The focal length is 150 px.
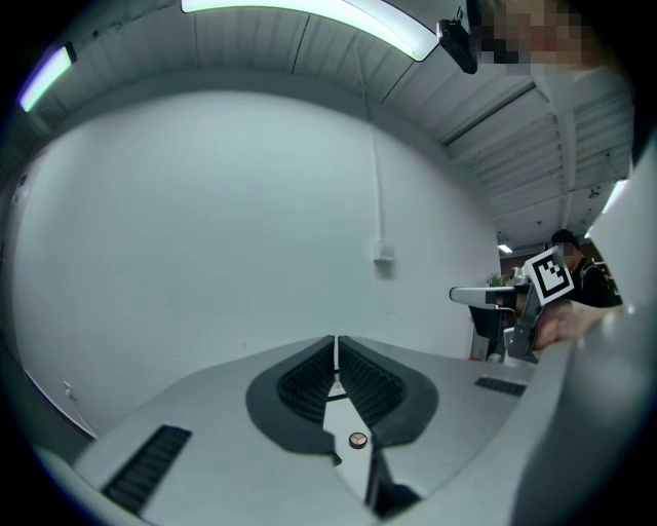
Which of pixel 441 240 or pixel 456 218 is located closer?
pixel 441 240

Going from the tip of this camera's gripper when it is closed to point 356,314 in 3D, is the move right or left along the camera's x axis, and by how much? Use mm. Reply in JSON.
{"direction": "right", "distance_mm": 101}

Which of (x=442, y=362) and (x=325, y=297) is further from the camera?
(x=442, y=362)

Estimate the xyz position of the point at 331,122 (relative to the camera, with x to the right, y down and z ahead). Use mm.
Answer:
(11, -756, 672)

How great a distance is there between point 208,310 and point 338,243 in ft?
1.69

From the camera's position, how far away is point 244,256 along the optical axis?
0.48 meters

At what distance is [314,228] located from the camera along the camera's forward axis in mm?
572

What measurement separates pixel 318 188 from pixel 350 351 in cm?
62.3

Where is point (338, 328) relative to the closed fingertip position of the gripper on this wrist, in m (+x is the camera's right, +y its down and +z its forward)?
(0.027, 0.194, 0.445)

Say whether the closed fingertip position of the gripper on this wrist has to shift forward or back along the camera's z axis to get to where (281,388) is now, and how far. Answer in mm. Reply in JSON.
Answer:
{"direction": "back", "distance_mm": 54}

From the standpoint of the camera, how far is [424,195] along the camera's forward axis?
848 millimetres

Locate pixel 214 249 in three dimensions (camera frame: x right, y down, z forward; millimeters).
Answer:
(-378, -44, 442)

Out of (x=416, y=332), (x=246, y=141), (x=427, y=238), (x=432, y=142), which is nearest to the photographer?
(x=246, y=141)

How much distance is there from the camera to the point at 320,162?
61.6cm

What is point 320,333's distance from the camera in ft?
1.74

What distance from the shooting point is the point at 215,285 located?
0.43 metres

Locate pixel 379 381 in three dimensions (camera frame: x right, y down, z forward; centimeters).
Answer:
(2.6, 6.2, 6.6)

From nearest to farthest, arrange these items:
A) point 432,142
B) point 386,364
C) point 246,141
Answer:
point 386,364 → point 246,141 → point 432,142

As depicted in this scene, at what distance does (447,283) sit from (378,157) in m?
0.85

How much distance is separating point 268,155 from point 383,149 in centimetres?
66.2

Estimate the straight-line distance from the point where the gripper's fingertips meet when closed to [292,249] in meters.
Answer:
0.46

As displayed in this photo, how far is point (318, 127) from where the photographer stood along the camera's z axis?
0.64 m

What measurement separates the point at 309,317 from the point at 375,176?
2.398 ft

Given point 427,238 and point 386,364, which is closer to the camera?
point 386,364

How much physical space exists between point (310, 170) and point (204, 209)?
43.6 centimetres

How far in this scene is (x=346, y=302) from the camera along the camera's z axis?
1.900ft

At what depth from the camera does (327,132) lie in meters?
0.66
